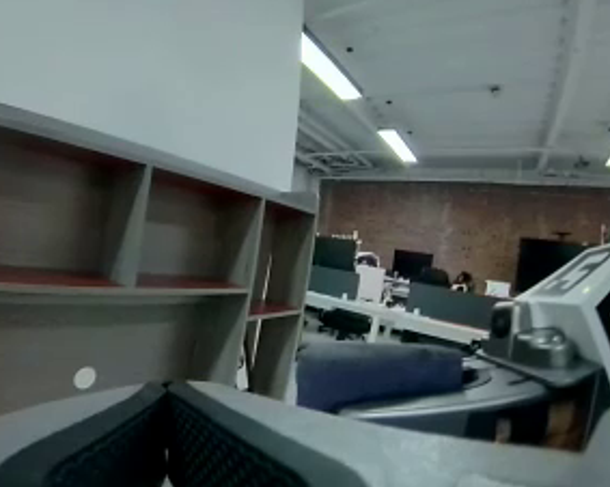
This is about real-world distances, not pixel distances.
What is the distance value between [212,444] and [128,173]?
52.3 centimetres

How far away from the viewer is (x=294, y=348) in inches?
37.89

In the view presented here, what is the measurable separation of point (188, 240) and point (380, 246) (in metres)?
5.582

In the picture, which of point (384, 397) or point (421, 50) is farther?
point (421, 50)

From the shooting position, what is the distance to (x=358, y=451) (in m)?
0.076

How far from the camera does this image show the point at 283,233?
1016mm

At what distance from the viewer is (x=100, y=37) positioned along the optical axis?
0.477 m

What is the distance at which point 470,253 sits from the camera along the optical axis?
5782mm

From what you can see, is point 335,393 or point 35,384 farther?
point 35,384

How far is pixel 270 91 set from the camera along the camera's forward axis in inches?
38.51

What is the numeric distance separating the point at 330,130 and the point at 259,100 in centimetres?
413.5

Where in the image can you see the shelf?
(104, 302)

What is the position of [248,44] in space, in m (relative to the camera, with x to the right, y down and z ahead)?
(-0.130, -0.591, 0.872)

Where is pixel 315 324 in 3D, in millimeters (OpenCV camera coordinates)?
(155, 987, 4118)

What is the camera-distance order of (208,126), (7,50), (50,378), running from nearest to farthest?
1. (7,50)
2. (50,378)
3. (208,126)

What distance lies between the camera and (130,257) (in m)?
0.470

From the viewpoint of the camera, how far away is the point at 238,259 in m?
0.760

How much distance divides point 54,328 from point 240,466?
0.588 m
